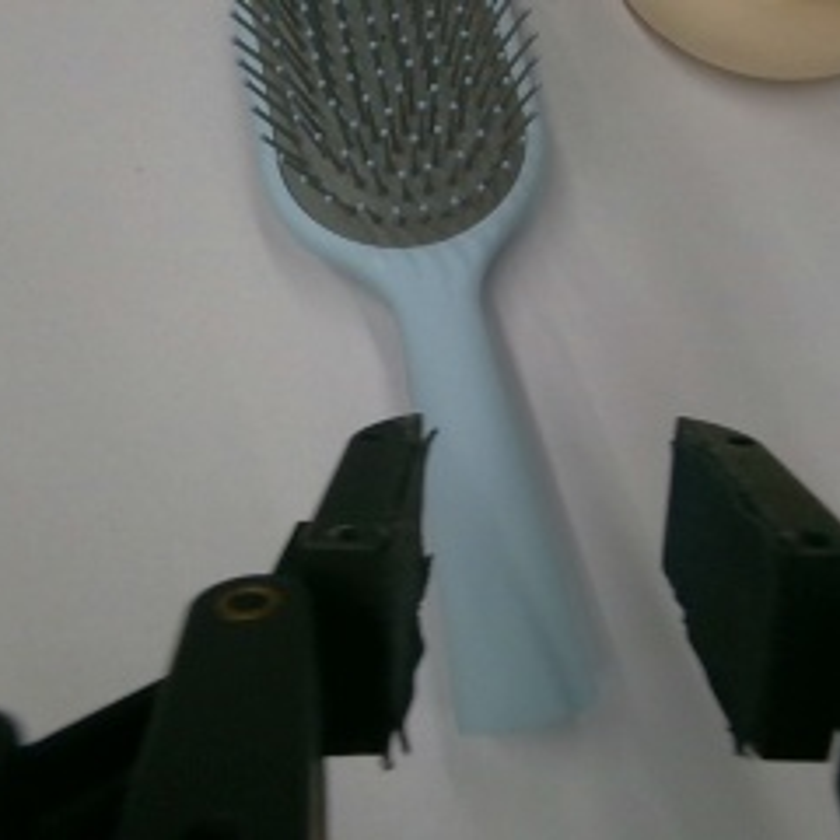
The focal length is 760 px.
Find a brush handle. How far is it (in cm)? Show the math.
Location: (519, 638)
Opposite edges: (453, 265), (534, 727)
Apparent span = √((534 - 453)² + (727 - 265)²) = 469 px
Actual span ≈ 11.0 cm
Distance from the camera = focal length × actual span / apparent span = 760 × 11.0 / 469 = 17.8 cm
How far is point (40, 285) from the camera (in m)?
0.199
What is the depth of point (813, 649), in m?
0.071
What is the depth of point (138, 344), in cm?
19.6
